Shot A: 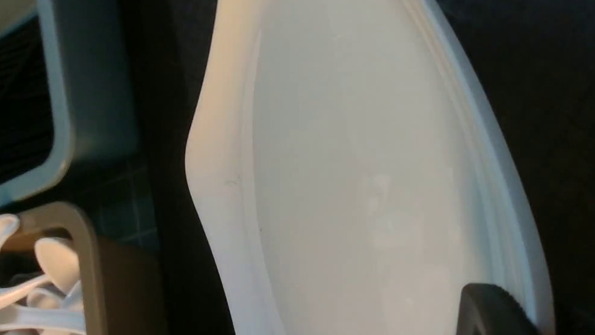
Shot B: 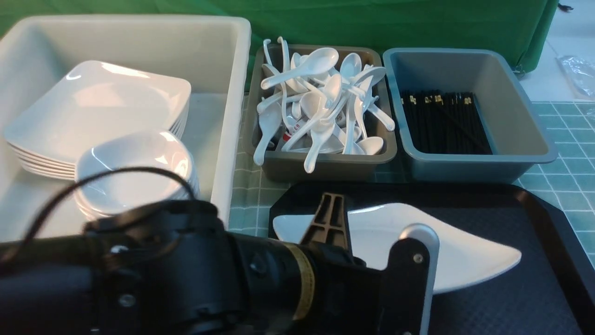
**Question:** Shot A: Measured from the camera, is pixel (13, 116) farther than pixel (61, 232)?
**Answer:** yep

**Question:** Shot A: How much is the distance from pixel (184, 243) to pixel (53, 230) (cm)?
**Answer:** 8.2 cm

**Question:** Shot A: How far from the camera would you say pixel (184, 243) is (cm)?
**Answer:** 37.2 cm

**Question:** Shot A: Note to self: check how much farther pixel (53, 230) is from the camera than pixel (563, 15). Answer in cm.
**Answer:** 7.8 cm

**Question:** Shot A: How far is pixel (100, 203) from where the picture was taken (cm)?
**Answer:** 44.1 cm

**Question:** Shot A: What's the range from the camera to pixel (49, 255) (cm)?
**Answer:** 33.3 cm

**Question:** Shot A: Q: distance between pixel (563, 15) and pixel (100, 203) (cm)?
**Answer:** 35.2 cm

